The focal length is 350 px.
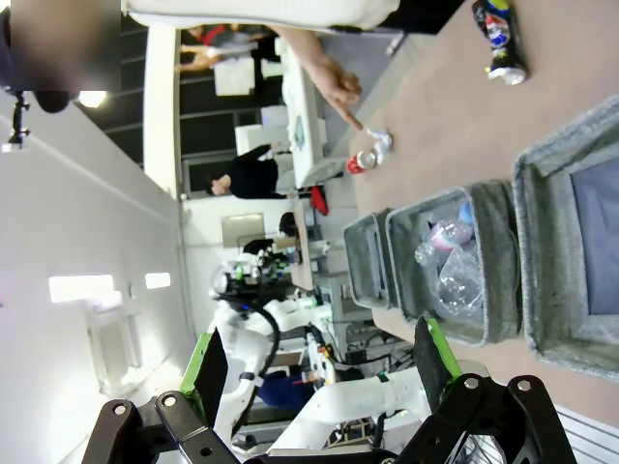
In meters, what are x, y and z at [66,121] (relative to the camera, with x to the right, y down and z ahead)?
(-1.944, -0.965, 2.275)

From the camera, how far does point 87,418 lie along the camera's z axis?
2.022 meters

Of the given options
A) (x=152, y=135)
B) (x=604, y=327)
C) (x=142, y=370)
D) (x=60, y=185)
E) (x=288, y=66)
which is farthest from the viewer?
(x=152, y=135)

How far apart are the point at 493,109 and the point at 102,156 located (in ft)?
11.371

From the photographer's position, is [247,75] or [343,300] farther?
[247,75]

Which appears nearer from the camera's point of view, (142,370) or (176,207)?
(142,370)

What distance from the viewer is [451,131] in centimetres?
55.6

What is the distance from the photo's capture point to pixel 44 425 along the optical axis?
4.894 ft

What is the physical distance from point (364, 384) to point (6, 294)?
1.933 metres

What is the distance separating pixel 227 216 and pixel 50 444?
4.597 metres

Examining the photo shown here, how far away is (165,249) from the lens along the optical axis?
4.849m

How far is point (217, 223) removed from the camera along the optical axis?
5.734 metres

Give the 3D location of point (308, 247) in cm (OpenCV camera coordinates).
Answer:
(0.1, 4.7, 244.0)

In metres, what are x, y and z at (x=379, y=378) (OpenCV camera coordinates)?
(0.200, 0.384, 0.932)

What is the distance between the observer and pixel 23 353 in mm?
1510

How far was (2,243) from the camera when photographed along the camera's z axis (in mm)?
1479

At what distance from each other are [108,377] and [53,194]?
5.153ft

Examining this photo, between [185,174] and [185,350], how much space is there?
9.348ft

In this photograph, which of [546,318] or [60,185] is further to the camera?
[60,185]

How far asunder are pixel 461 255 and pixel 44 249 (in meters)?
2.475

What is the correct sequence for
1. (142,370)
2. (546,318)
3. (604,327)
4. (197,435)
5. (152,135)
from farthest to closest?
(152,135)
(142,370)
(546,318)
(604,327)
(197,435)

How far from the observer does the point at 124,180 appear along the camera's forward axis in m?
3.557

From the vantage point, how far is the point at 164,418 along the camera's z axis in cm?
8.6
